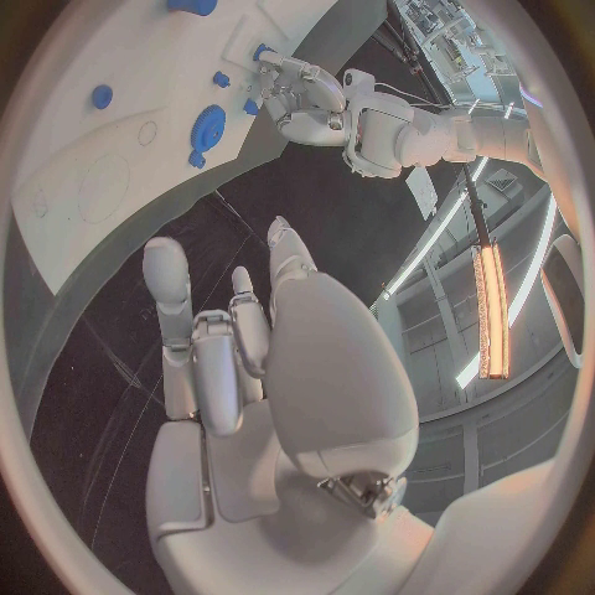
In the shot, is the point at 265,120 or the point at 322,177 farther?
the point at 322,177

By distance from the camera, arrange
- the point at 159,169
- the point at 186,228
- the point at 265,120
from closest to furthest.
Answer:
the point at 159,169 → the point at 265,120 → the point at 186,228

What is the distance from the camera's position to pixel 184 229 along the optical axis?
0.65m

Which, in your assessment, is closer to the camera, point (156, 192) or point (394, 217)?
point (156, 192)

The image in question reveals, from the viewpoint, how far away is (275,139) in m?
0.48

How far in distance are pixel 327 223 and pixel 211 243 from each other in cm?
69.3

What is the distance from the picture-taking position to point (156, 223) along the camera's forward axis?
0.719ft

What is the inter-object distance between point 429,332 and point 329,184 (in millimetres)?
2685

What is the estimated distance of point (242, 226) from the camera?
879mm

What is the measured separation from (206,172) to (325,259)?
91.2 cm

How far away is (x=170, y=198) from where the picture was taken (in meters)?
0.21

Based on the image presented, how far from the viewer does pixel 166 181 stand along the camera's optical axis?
0.18 m

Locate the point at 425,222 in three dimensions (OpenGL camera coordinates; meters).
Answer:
(1.033, 0.463, -0.996)

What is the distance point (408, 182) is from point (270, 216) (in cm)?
97.8

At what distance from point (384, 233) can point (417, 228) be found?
0.991 ft

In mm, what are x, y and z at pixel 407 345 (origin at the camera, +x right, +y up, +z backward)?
(2002, -667, -2454)

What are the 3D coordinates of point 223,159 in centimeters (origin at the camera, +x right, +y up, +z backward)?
(-14.5, 23.5, -29.2)

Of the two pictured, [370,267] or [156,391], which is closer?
[156,391]

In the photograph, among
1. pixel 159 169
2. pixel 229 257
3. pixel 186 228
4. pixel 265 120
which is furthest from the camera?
pixel 229 257

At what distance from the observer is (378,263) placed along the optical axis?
43.95 inches

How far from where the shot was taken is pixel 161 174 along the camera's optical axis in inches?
6.32

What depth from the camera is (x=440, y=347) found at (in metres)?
2.03

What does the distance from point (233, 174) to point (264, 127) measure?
132 mm
